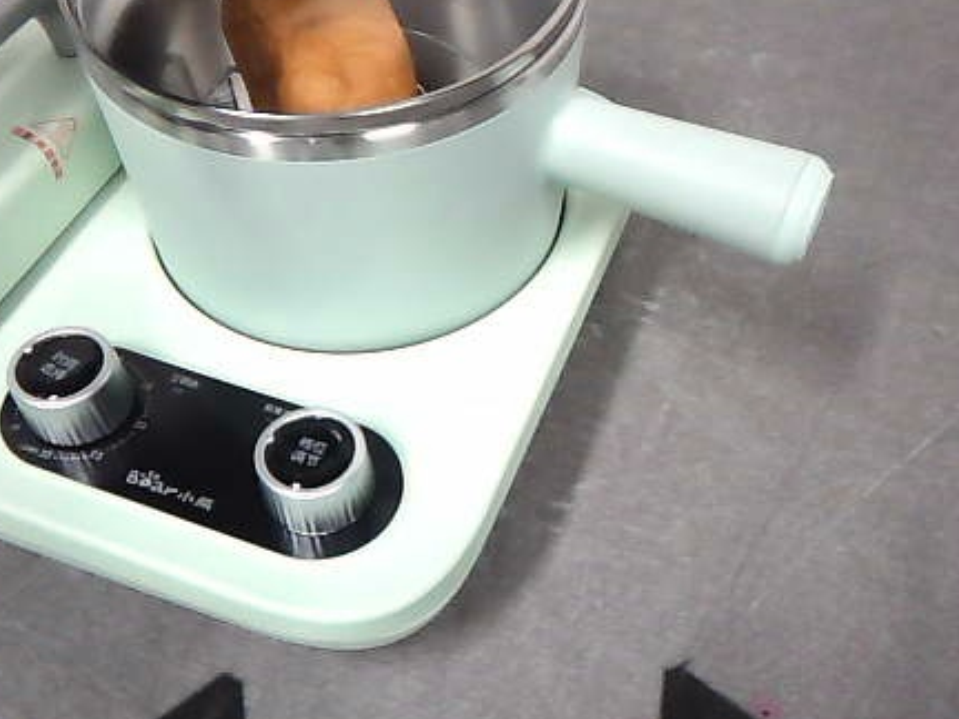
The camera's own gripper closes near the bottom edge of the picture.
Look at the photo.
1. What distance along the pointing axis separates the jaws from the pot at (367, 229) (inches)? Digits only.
7.7
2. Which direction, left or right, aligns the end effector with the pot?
left
